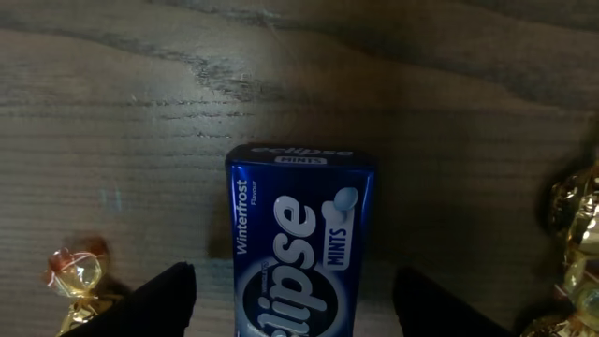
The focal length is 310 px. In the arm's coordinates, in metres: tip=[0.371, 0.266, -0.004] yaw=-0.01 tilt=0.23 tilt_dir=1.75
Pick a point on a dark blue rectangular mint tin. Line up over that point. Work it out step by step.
Dark blue rectangular mint tin: at (299, 233)
Where the gripper would land: (298, 265)
Offset right in the picture ≈ 0.001 m
Offset up in the picture ≈ 0.021 m
Picture right, in the arm's axes = (cos(yaw), sin(yaw)) = (cos(-0.01), sin(-0.01)) = (1.000, -0.010)
Picture up, in the arm's axes = (-sin(yaw), cos(yaw)) = (0.010, 1.000)
Move = offset right × picture right + offset up × picture up = 0.001 × (1.000, -0.010) + 0.021 × (0.010, 1.000) = (0.001, 0.021) m
Target = tip + move = (0.371, 0.266) + (0.001, 0.021) = (0.372, 0.287) m
Distance to move = √(0.001² + 0.021²) = 0.021 m
Already lined up (within 0.02 m)? 0.021 ≥ 0.02, so no
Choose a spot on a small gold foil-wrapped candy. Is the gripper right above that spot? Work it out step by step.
Small gold foil-wrapped candy: at (76, 275)
Where the gripper would land: (298, 265)
Offset right in the picture ≈ -0.075 m
Offset up in the picture ≈ -0.007 m
Picture right, in the arm's axes = (cos(yaw), sin(yaw)) = (cos(-0.01), sin(-0.01)) = (1.000, -0.010)
Picture up, in the arm's axes = (-sin(yaw), cos(yaw)) = (0.010, 1.000)
Move = offset right × picture right + offset up × picture up = -0.075 × (1.000, -0.010) + (-0.007) × (0.010, 1.000) = (-0.075, -0.006) m
Target = tip + move = (0.371, 0.266) + (-0.075, -0.006) = (0.296, 0.260) m
Distance to move = √((-0.075)² + (-0.006)²) = 0.075 m
Lined up (within 0.02 m)? 0.075 ≥ 0.02, so no
